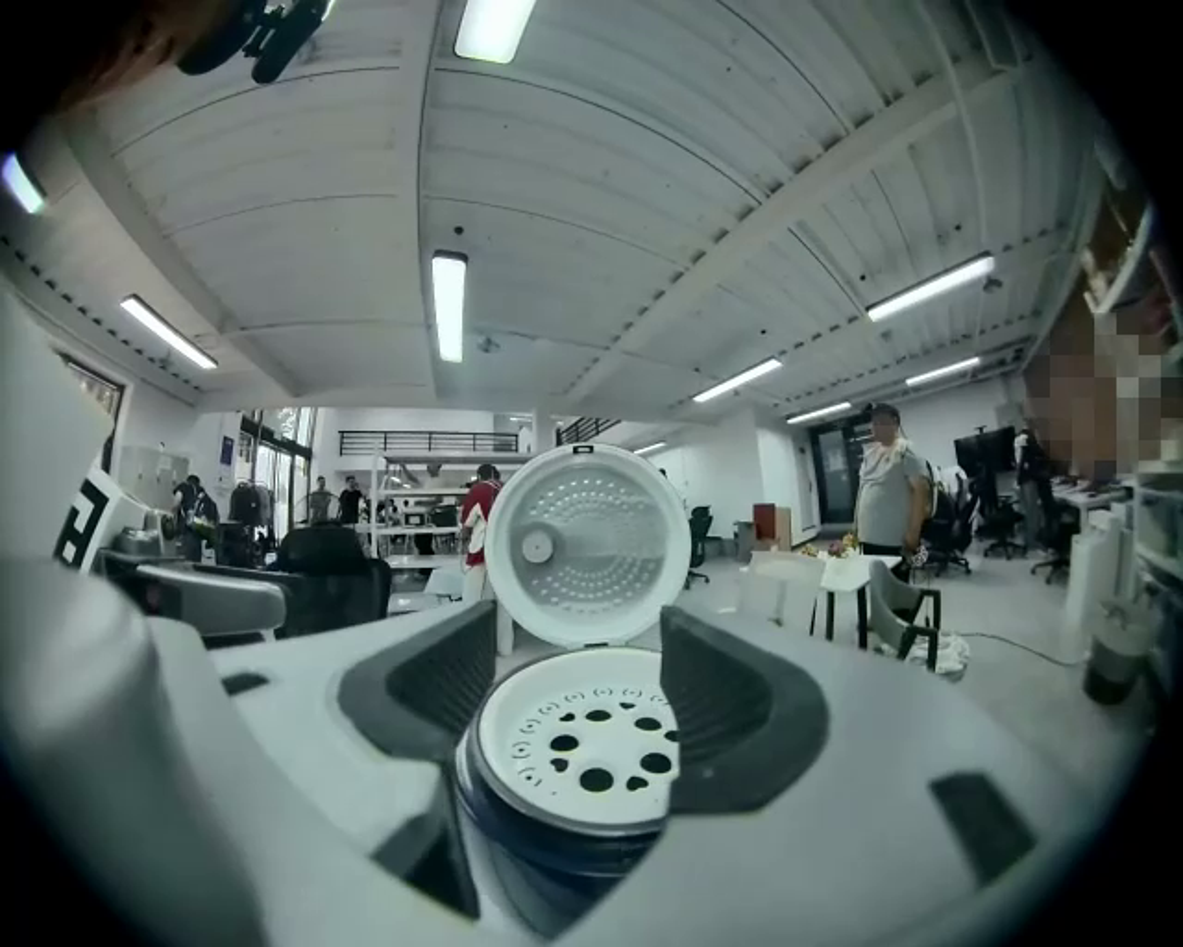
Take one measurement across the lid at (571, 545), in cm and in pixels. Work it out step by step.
Real size ≈ 26.3 cm
Edges: (485, 545), (688, 545)
Apparent size = 688 - 485 = 203 px
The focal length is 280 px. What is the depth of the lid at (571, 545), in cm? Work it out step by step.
Depth = focal length · real size / apparent size = 280 · 26.3 / 203 = 36.3 cm
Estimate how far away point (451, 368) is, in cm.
296.5
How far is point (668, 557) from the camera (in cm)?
35.3
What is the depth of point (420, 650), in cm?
5.2
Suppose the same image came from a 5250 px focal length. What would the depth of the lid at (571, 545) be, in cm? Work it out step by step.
Depth = focal length · real size / apparent size = 5250 · 26.3 / 203 = 680.2 cm
